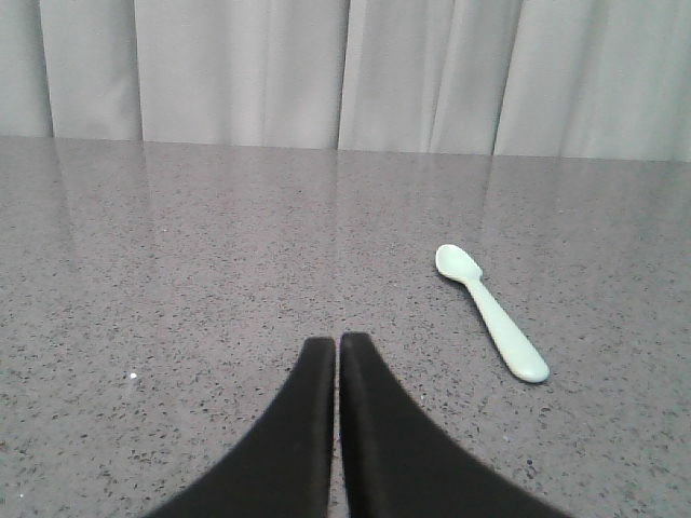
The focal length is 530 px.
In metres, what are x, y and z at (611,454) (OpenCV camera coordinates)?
(0.130, 0.102, 0.254)

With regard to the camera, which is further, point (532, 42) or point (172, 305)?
point (532, 42)

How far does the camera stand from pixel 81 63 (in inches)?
27.74

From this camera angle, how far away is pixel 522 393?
290 mm

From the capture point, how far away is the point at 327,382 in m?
0.094

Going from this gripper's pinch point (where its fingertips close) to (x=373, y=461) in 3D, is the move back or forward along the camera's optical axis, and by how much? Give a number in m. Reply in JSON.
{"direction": "back", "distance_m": 0.049}

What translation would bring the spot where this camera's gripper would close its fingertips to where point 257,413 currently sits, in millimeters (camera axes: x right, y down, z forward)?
(-38, 57, 145)

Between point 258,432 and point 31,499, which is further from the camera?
point 31,499

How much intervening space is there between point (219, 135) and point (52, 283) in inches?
16.88

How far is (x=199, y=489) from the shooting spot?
6.5 cm

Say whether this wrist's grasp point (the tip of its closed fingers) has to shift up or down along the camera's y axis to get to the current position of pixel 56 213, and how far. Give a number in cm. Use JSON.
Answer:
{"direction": "up", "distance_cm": 5.2}

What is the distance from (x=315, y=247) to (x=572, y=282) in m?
0.204

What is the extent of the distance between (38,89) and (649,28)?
83.3 centimetres

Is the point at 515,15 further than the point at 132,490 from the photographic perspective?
Yes

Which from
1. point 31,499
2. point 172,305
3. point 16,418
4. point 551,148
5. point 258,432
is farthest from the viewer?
point 551,148

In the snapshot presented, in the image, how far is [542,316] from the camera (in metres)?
0.366

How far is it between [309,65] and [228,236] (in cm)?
36.0

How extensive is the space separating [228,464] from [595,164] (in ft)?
2.614

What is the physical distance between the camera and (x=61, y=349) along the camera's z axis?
30.6 cm

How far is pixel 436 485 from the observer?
0.213 feet

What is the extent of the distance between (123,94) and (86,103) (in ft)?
0.164

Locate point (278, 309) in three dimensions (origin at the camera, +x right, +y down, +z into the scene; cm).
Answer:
(-3.7, 4.8, 35.6)

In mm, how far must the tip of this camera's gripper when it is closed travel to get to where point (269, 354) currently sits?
197

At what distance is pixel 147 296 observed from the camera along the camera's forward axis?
364mm

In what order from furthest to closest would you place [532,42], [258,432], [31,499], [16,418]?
[532,42]
[16,418]
[31,499]
[258,432]

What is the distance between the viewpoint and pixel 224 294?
0.370 metres

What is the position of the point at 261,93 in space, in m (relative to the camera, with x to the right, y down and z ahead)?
(-0.099, -0.198, 0.740)
